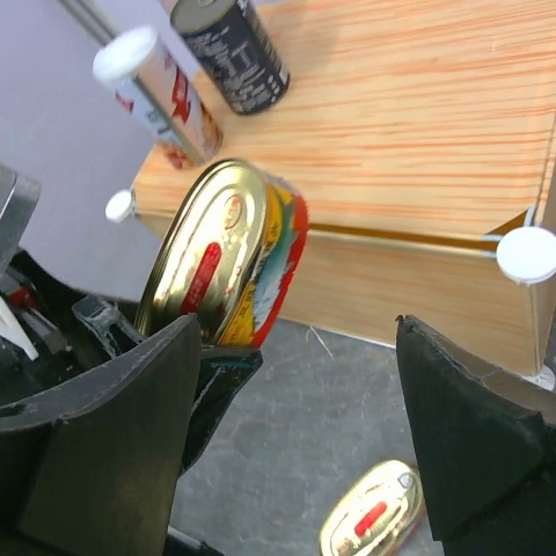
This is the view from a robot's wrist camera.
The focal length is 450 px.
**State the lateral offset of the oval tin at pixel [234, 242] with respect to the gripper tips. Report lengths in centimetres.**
3.5 cm left.

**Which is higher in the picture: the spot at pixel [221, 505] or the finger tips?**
The finger tips.

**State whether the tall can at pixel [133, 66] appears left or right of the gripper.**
Left.

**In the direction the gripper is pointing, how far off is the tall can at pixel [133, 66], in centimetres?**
29.3 cm.

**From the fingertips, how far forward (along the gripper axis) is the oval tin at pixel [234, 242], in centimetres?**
9.1 cm.

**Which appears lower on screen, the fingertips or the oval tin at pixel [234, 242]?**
The fingertips.

